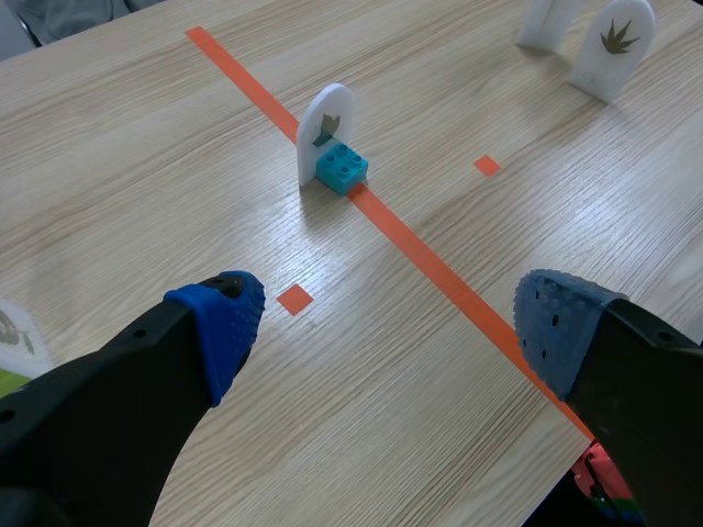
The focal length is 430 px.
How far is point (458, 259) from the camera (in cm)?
34.5
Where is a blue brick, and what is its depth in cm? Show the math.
Position in the image: (343, 169)
Opposite edges: (323, 155), (358, 181)
Span in pixels = √((358 - 323)² + (181 - 155)²) = 44 px
Real span ≈ 3.6 cm
Distance from the camera = focal length · real span / span in pixels = 430 · 3.6 / 44 = 35.2 cm
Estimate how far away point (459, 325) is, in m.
0.319
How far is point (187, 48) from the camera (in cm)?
44.2
